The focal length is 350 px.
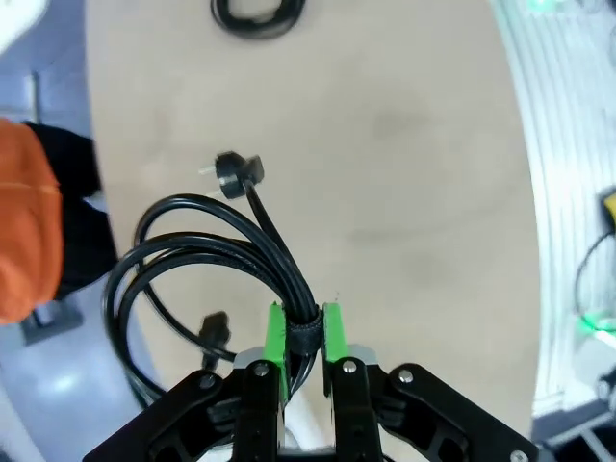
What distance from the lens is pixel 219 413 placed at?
0.310 ft

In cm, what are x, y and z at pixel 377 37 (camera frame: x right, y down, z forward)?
(8.9, -25.0, 38.1)

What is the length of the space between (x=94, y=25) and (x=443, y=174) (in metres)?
0.588

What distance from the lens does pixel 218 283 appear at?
0.468 meters

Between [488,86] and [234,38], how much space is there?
1.102 feet

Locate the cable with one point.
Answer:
[193,254]

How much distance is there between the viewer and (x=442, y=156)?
0.398 m

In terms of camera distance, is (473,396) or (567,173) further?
(567,173)

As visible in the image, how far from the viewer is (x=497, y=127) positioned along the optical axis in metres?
0.380

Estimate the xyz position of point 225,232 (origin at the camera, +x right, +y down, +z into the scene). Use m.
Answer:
(-0.107, -0.006, 0.452)

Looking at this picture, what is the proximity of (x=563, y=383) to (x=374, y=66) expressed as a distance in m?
0.739

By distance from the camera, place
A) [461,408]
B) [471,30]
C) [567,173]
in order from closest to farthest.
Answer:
[461,408] < [471,30] < [567,173]

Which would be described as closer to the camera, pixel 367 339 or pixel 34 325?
pixel 367 339

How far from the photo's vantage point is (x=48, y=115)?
4.698 feet

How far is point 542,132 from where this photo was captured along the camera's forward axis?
1.632ft

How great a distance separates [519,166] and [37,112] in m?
2.156

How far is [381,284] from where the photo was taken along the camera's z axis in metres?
0.436

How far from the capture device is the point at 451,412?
8.3 cm
